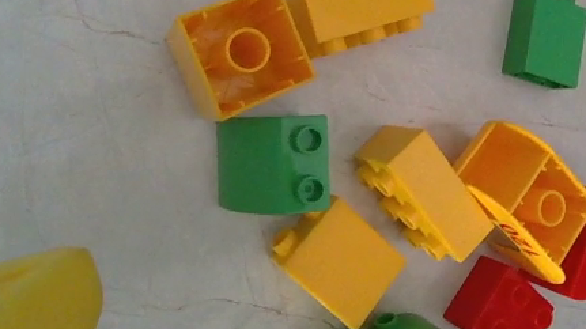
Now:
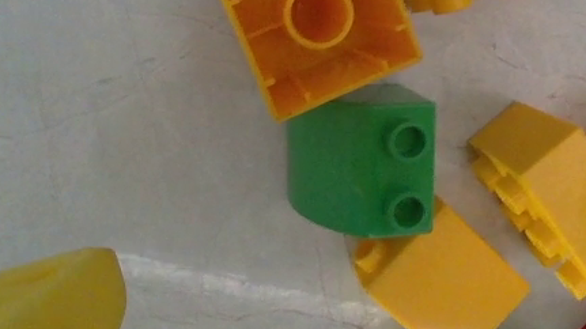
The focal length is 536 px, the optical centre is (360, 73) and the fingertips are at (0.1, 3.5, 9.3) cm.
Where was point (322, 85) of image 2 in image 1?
[250, 96]
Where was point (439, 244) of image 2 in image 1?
[336, 225]
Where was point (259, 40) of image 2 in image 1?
[209, 66]
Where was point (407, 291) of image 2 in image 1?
[314, 266]
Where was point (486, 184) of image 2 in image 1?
[367, 183]
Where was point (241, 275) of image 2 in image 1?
[181, 270]
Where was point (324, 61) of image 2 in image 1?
[249, 85]
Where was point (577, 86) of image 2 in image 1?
[427, 113]
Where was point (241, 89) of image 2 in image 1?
[182, 118]
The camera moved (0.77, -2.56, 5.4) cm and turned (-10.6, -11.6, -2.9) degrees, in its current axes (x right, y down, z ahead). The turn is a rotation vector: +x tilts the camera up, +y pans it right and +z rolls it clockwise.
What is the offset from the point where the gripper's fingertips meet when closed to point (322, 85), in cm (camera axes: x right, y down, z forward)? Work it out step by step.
In image 1: (250, 96)
Lens distortion: small
Corrected for the turn = (250, 96) rotated by (10.6, 11.6, 2.9) degrees = (361, -6)
Shift in y = -6 - 85 = -91 px
Pixels from centre = -6 - 73 = -79 px
Depth = (focal length × move down - pixels from centre × move ahead) / shift = (536 × (-2.56) - (-79) × 5.4) / (-91) = (-1372.16 - (-426.6)) / (-91) = -945.56 / (-91) = 10.4 cm
Right of the camera = (x - centre x) × depth / focal length = (322 - 360) × 10.4 / 536 = -0.7 cm
Down from the camera = (y - centre y) × depth / focal length = (85 - 73) × 10.4 / 536 = 0.2 cm
From the fingertips = (right, down, depth) - fingertips = (-0.7, 0.2, 10.4) - (0.1, 3.5, 9.3) = (-0.8, -3.3, 1.1) cm
Would the fingertips close on that exact spot? no
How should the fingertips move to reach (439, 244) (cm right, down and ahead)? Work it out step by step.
In image 1: (336, 225)
Lens distortion: small
Corrected for the turn = (336, 225) rotated by (10.6, 11.6, 2.9) degrees = (439, 124)
Shift in y = 124 - 244 = -120 px
Pixels from centre = 124 - 73 = 51 px
Depth = (focal length × move down - pixels from centre × move ahead) / shift = (536 × (-2.56) - 51 × 5.4) / (-120) = (-1372.16 - 275.4) / (-120) = -1647.56 / (-120) = 13.7 cm
Right of the camera = (x - centre x) × depth / focal length = (439 - 360) × 13.7 / 536 = 2.0 cm
Down from the camera = (y - centre y) × depth / focal length = (244 - 73) × 13.7 / 536 = 4.4 cm
From the fingertips = (right, down, depth) - fingertips = (2.0, 4.4, 13.7) - (0.1, 3.5, 9.3) = (1.9, 0.9, 4.4) cm
Would the fingertips close on that exact spot? no
